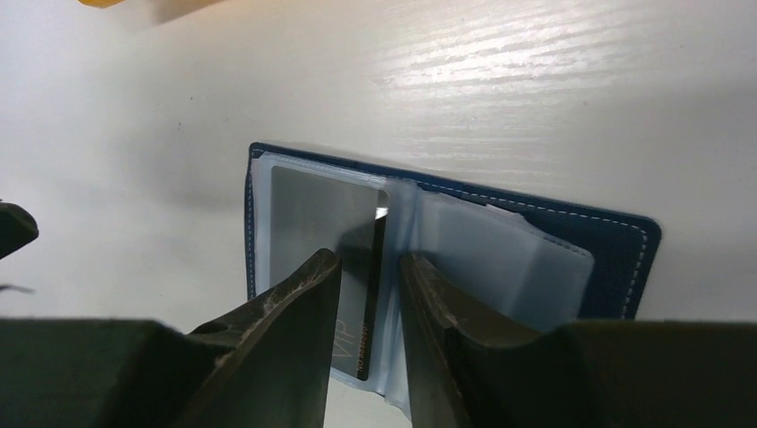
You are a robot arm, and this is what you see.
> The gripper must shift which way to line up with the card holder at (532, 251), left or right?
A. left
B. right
B
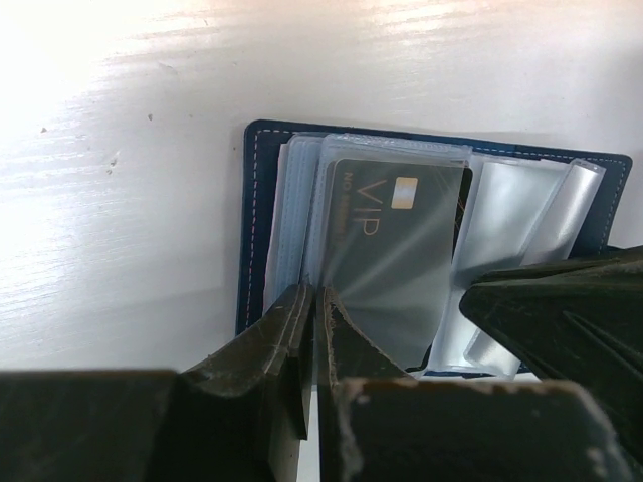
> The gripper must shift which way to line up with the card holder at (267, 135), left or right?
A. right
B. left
B
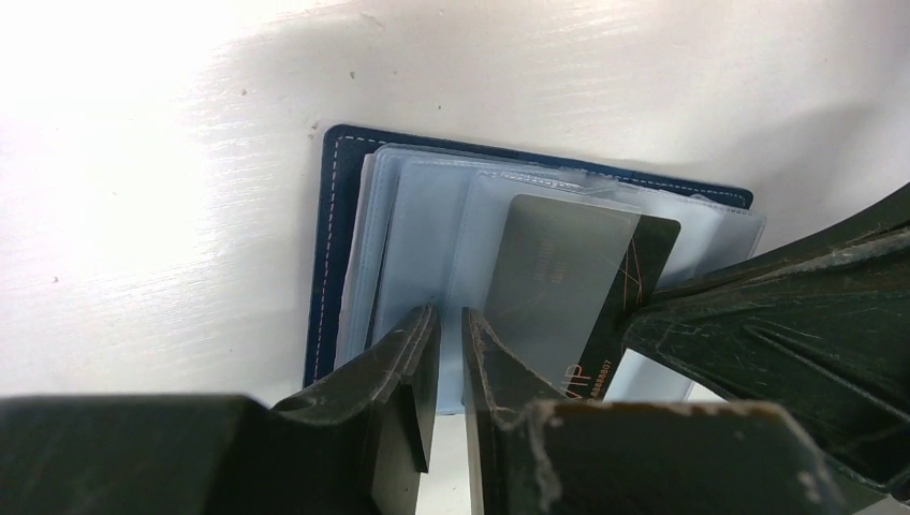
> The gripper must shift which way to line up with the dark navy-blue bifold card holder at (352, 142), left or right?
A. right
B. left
B
